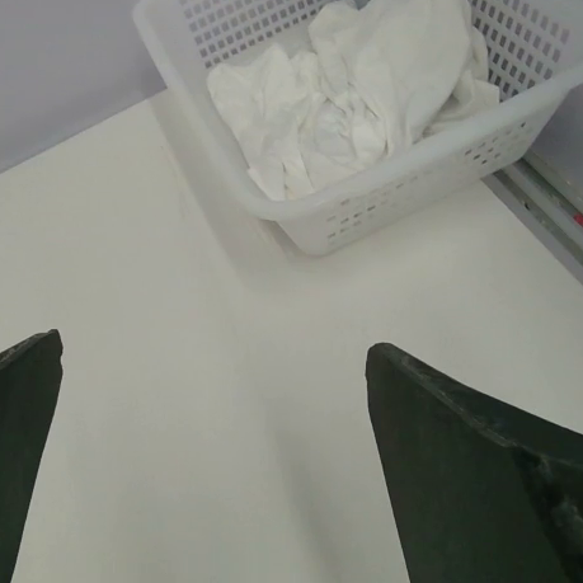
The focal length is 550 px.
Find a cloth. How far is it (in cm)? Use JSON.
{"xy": [324, 109], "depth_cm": 47.5}
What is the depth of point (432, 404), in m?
0.103
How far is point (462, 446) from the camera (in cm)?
9.1
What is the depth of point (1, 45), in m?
0.560
